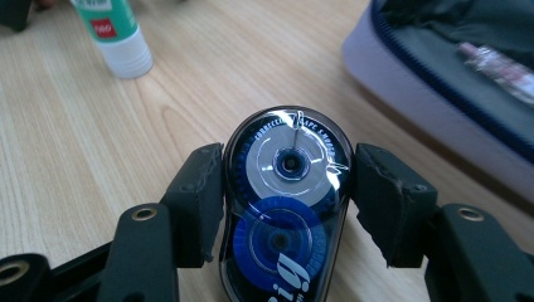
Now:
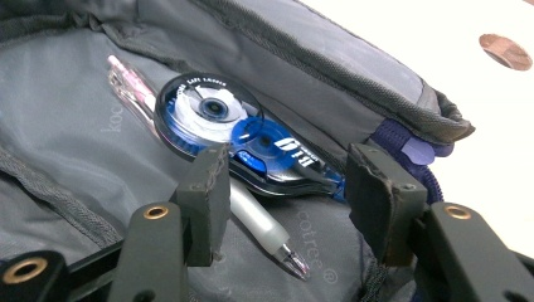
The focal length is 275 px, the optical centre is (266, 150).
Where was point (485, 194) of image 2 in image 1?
out of view
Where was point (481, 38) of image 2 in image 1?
out of view
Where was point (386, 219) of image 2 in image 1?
on the gripper
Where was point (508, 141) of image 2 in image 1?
out of view
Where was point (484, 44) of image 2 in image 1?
out of view
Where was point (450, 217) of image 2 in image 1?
on the gripper
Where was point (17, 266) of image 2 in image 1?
on the gripper
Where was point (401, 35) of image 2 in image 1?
out of view
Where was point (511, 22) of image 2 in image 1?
out of view
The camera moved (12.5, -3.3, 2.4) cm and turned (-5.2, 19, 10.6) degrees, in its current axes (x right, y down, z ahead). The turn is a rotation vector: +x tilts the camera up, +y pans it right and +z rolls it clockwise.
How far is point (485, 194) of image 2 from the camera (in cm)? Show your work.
In image 1: out of view, so can't triangulate
Estimated depth: about 16.1 cm
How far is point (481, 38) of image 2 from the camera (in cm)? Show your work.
In image 1: out of view, so can't triangulate
Estimated depth: about 24.9 cm
